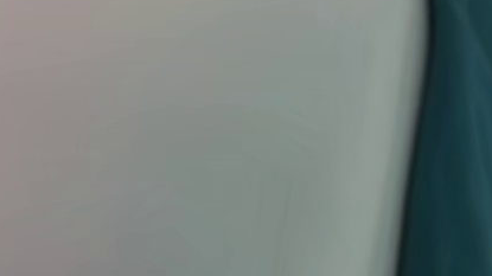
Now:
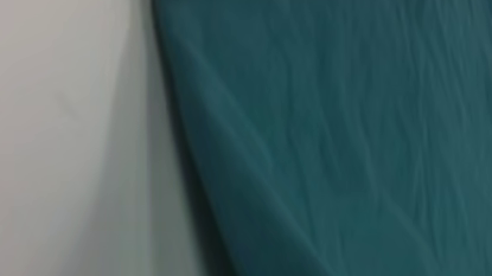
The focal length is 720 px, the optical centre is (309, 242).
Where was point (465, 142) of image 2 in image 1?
out of view
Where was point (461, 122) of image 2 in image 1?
out of view
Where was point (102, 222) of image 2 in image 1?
[389, 153]
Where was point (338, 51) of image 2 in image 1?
out of view
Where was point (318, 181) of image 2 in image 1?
out of view
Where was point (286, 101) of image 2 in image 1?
out of view
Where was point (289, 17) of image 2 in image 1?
out of view
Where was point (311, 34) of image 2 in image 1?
out of view
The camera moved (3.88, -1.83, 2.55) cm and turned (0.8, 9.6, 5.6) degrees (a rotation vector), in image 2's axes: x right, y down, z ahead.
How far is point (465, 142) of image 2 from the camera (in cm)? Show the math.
Same point in image 1: out of view, so can't triangulate
Depth ≈ 55.8 cm
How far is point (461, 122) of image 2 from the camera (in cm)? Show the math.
Same point in image 1: out of view, so can't triangulate
Depth ≈ 56.0 cm
